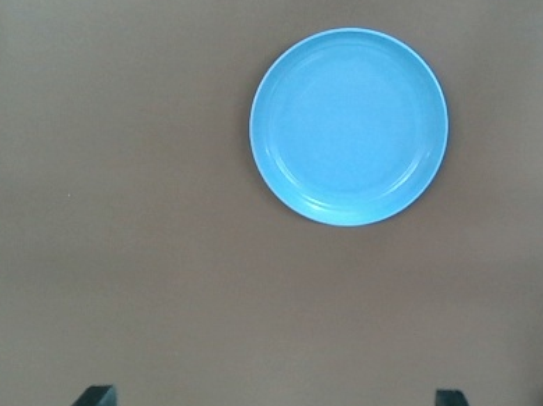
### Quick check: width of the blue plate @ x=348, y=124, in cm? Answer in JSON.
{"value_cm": 20.0}

